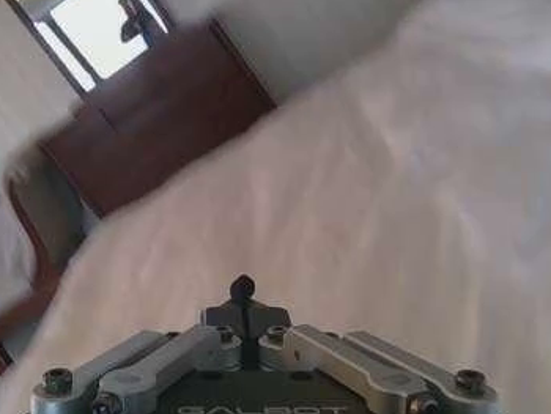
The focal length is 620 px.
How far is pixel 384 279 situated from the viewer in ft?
2.495

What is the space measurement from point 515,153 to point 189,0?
115.22 inches

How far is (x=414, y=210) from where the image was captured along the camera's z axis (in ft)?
2.785

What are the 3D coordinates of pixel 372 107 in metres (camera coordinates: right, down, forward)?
(0.193, -0.201, 1.267)

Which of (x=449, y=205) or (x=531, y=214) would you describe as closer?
(x=531, y=214)

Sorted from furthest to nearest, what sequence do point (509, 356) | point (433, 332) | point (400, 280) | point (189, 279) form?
point (189, 279) → point (400, 280) → point (433, 332) → point (509, 356)

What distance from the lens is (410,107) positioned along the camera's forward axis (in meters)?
1.117

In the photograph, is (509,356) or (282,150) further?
(282,150)

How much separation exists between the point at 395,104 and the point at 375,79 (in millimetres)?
257

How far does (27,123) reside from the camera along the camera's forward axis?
3579 mm

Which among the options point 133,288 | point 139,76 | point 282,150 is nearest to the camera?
point 133,288

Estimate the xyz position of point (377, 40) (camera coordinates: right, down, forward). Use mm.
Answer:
(572, -950, 3544)

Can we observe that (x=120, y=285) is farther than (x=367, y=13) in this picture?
No

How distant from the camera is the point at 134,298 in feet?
3.849

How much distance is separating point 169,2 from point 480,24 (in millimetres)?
2555

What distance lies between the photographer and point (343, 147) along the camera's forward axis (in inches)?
46.86

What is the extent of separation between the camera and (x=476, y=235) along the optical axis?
732mm

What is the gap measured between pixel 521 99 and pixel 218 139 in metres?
2.387

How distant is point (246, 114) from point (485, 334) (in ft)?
8.754

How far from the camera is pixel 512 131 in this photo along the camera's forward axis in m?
0.863

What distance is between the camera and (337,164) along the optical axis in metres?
1.136

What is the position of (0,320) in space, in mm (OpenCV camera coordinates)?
(-876, 364, 1908)

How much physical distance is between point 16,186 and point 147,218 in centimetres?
171.1
